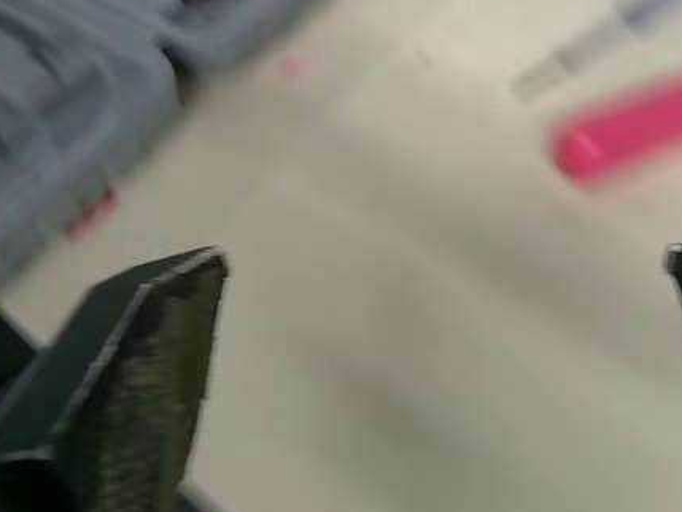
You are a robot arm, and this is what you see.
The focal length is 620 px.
Can you tell me whether the spot at pixel (135, 24) or the spot at pixel (563, 193) is closer to the camera?
the spot at pixel (563, 193)

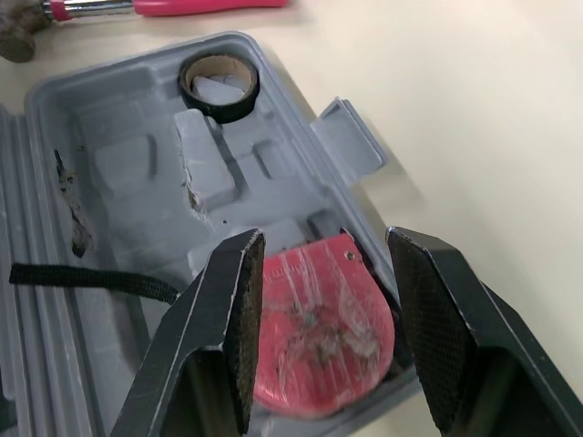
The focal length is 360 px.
Can you tell me whether the spot at pixel (341, 129) or the tape measure at (323, 329) is closer to the camera?
the tape measure at (323, 329)

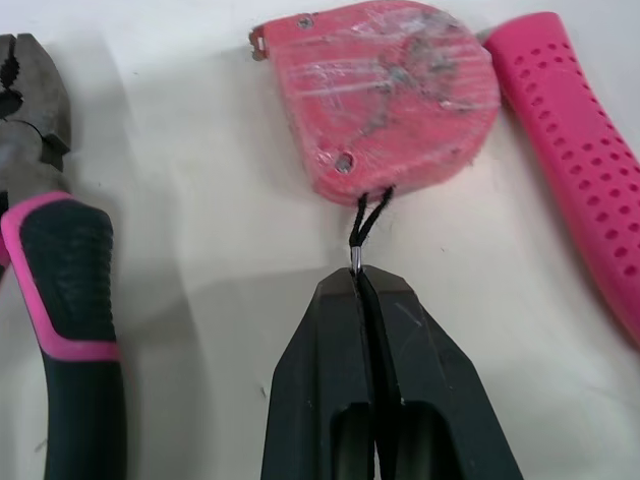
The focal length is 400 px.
Can you tell me whether the pliers at (55, 252) or the spot at pixel (49, 51) is closer to the camera?
the pliers at (55, 252)

